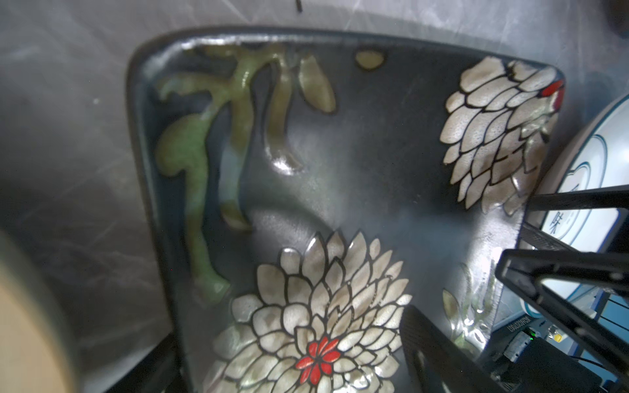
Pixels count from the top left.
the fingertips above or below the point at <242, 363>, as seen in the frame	above
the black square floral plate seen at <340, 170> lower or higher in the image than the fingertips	higher
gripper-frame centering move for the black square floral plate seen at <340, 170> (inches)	right: 0.6, up: 2.1
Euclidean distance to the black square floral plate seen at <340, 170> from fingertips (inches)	2.4
